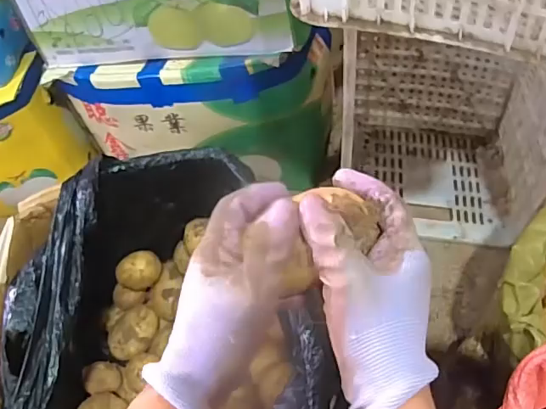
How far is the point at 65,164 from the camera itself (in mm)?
1023

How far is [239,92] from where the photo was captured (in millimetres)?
822

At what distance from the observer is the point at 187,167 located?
64.3 cm

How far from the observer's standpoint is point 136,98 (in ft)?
2.813

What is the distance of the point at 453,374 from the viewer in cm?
76.9

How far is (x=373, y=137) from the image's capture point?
3.649 feet

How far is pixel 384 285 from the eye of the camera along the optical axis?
0.947 ft

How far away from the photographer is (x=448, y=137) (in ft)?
3.628
